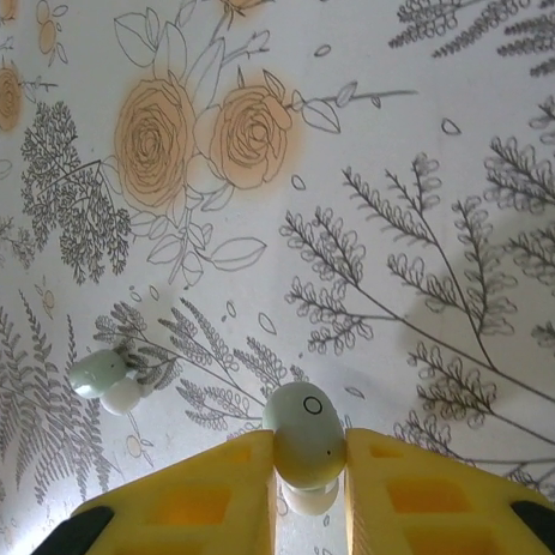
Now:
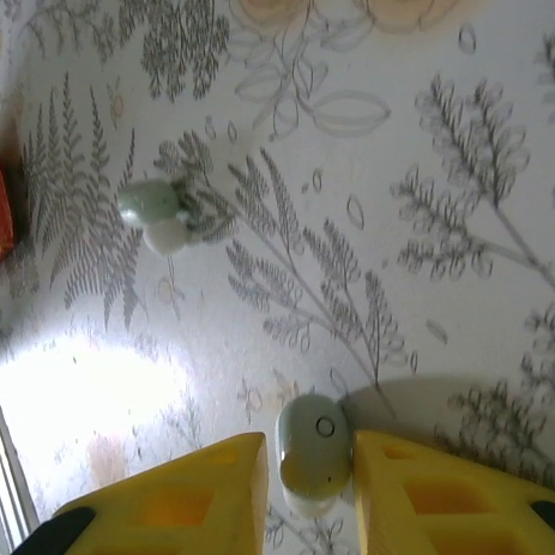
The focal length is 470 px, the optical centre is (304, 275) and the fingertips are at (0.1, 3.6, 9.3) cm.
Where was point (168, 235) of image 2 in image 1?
[123, 395]
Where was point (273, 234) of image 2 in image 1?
[211, 362]
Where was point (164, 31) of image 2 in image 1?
[76, 229]
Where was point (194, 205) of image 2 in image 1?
[139, 361]
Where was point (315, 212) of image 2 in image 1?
[238, 334]
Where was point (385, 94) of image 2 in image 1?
[258, 232]
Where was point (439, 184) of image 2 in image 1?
[316, 283]
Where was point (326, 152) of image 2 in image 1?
[231, 286]
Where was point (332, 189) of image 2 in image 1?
[244, 312]
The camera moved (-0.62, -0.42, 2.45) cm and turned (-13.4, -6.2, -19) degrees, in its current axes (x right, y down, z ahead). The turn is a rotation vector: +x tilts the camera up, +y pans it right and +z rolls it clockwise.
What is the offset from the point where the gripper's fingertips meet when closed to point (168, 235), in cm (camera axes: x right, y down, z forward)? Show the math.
Same point in image 1: (123, 395)
Lens distortion: small
With the camera's turn undone = (123, 395) rotated by (13.4, 6.2, 19) degrees = (171, 229)
Parallax in y = 229 - 235 = -6 px, too small to triangulate
Estimated depth ≈ 13.8 cm
Right of the camera = (x - centre x) * depth / focal length = (168 - 304) * 13.8 / 470 = -4.0 cm
Down from the camera = (y - centre y) * depth / focal length = (235 - 275) * 13.8 / 470 = -1.2 cm
Offset = (right, down, depth) - fingertips = (-4.0, -1.2, 13.8) - (0.1, 3.6, 9.3) = (-4.1, -4.8, 4.5) cm
Would the fingertips close on that exact spot? no
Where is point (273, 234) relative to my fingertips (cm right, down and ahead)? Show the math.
Same point in image 1: (211, 362)
Lens distortion: small
With the camera's turn undone = (211, 362) rotated by (13.4, 6.2, 19) degrees = (258, 227)
Parallax in x = 258 - 273 = -15 px
Pixels from centre = 258 - 304 = -46 px
Depth = (focal length * move right - pixels from centre * move ahead) / parallax = (470 * (-0.62) - (-46) * 2.45) / (-15) = (-291.4 - (-112.7)) / (-15) = -178.7 / (-15) = 11.9 cm
Right of the camera = (x - centre x) * depth / focal length = (273 - 304) * 11.9 / 470 = -0.8 cm
Down from the camera = (y - centre y) * depth / focal length = (234 - 275) * 11.9 / 470 = -1.0 cm
Offset = (right, down, depth) - fingertips = (-0.8, -1.0, 11.9) - (0.1, 3.6, 9.3) = (-0.9, -4.6, 2.6) cm
Would the fingertips close on that exact spot? no
